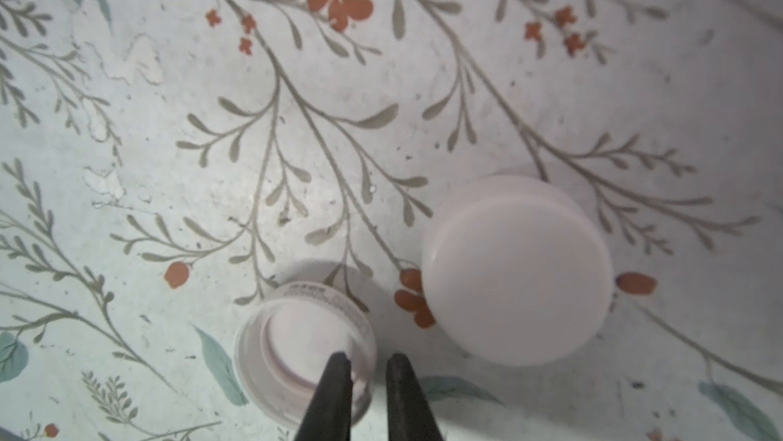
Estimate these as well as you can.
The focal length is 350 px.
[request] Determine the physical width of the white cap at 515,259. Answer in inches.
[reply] About 1.5 in, judging by the image.
